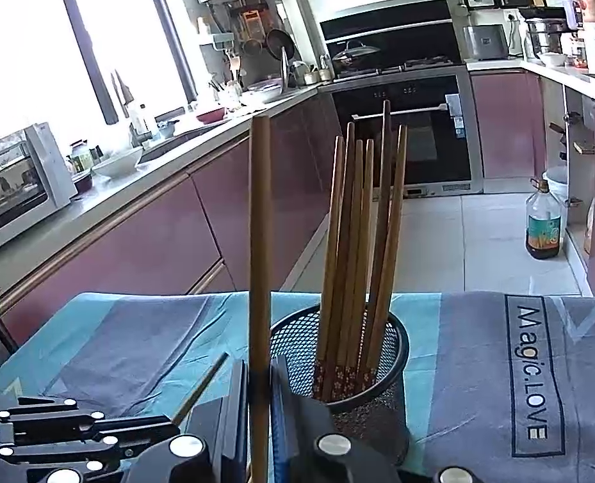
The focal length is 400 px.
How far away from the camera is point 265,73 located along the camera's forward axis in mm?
2430

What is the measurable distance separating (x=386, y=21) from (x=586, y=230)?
5.481 feet

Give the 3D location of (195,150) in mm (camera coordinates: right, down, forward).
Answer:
(-302, -277, 1133)

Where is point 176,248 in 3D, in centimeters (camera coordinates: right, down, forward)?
(-32.6, 1.7, 103.0)

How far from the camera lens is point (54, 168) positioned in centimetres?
83.4

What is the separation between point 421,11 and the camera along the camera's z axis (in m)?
2.022

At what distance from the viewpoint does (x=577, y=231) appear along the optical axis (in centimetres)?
131.2

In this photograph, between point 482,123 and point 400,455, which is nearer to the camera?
point 400,455

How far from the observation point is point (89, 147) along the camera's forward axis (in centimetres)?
135.7

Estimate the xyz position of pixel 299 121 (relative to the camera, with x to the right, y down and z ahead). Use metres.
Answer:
(0.018, -0.615, 1.947)

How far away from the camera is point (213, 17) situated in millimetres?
2093

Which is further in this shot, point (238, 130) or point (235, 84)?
point (235, 84)

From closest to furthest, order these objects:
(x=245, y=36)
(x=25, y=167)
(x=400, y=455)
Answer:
1. (x=400, y=455)
2. (x=25, y=167)
3. (x=245, y=36)

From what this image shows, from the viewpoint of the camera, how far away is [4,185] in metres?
0.715

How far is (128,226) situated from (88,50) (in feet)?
3.795

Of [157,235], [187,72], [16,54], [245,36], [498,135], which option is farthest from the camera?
[245,36]

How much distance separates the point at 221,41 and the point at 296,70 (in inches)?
19.97

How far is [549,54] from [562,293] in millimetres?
987

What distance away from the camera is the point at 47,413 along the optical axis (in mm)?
181

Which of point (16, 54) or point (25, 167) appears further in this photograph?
point (16, 54)

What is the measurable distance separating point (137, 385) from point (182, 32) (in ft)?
7.213

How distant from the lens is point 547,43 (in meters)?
1.347

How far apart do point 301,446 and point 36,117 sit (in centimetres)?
163.0
